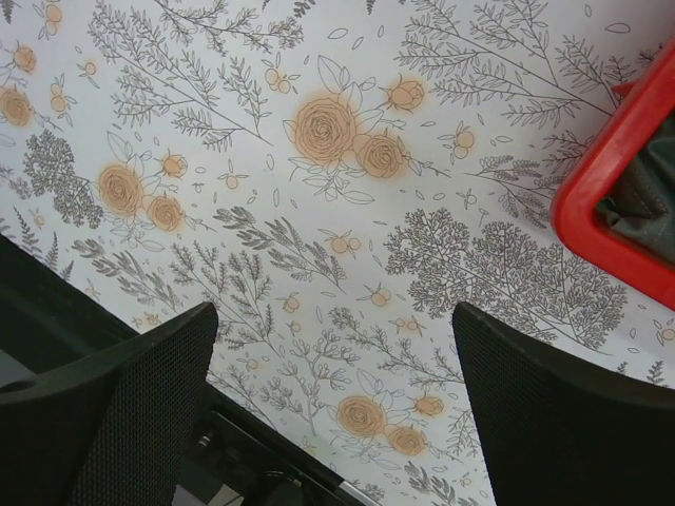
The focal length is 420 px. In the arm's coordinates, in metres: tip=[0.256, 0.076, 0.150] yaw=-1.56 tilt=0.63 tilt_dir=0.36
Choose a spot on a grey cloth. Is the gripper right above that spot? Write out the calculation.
Grey cloth: at (638, 210)
Where the gripper would land: (386, 229)
Offset right in the picture ≈ 0.132 m
Offset up in the picture ≈ 0.026 m
Picture right, in the arm's axes = (cos(yaw), sin(yaw)) = (cos(-1.56), sin(-1.56)) = (0.011, -1.000)
Picture up, in the arm's axes = (-sin(yaw), cos(yaw)) = (1.000, 0.011)
Move = offset right × picture right + offset up × picture up = 0.132 × (0.011, -1.000) + 0.026 × (1.000, 0.011) = (0.027, -0.132) m
Target = tip + move = (0.256, 0.076) + (0.027, -0.132) = (0.283, -0.056) m
Distance to move = √(0.027² + (-0.132)²) = 0.135 m
Lined up (within 0.02 m)? 0.135 ≥ 0.02, so no
